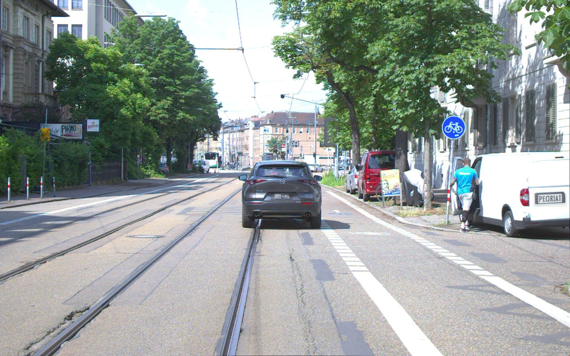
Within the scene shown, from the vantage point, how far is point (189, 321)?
9552mm

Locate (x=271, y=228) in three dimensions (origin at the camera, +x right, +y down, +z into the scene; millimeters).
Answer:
(-268, 1196, 22763)

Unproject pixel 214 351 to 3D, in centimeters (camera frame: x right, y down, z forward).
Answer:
(-55, 140, 807)

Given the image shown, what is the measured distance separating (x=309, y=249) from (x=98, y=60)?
5499 centimetres

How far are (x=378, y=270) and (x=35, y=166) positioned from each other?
3549 centimetres

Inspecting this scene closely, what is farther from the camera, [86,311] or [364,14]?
[364,14]

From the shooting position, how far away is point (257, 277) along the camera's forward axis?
43.3ft

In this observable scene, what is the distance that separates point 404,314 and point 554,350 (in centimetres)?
199

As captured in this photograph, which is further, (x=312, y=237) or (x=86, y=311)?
(x=312, y=237)

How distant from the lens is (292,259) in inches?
618

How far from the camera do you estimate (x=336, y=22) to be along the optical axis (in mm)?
33684

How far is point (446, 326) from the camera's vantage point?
954cm

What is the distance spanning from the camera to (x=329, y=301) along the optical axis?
11.1 metres

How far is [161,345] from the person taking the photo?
8.30 meters

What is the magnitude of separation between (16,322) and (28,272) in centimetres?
444

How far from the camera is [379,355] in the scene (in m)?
7.92

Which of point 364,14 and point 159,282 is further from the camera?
point 364,14

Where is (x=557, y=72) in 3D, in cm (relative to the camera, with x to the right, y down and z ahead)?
(860, -317, 3188)

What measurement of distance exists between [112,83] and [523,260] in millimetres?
56796

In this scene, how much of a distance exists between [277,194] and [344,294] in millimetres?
10051

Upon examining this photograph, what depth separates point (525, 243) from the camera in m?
20.1

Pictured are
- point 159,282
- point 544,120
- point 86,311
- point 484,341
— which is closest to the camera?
point 484,341

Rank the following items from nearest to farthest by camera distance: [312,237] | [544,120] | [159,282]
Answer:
[159,282] < [312,237] < [544,120]
